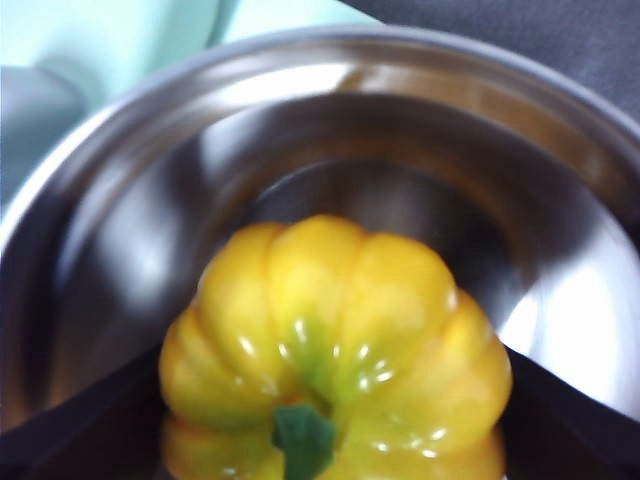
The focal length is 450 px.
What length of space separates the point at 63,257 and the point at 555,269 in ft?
0.429

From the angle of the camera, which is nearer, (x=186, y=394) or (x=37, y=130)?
(x=186, y=394)

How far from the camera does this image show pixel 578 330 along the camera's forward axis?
125 mm

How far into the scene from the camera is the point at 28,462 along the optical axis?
6.8 cm

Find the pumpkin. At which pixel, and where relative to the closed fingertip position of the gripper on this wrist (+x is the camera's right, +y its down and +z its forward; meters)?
(335, 340), offset (0.000, -0.011, -0.043)

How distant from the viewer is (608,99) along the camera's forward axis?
0.594ft

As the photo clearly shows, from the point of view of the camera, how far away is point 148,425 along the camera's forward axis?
0.328ft

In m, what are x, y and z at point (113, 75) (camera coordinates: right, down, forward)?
(-0.060, -0.046, 0.127)

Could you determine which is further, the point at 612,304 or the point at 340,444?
the point at 612,304

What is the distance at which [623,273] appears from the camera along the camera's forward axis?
4.64 inches

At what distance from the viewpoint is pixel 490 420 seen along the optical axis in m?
0.081

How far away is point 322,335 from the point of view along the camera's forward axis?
8.1cm

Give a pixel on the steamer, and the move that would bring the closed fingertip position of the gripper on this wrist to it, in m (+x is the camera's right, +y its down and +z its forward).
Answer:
[330,121], offset (0.000, -0.062, 0.002)

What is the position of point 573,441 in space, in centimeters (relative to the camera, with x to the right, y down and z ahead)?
(4.2, 3.5, 7.8)

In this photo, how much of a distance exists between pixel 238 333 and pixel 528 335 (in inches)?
3.53

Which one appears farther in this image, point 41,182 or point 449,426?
point 41,182

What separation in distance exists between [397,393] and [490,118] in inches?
2.95

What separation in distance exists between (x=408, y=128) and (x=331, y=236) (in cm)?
5.0

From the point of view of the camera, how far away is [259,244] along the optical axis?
92 millimetres
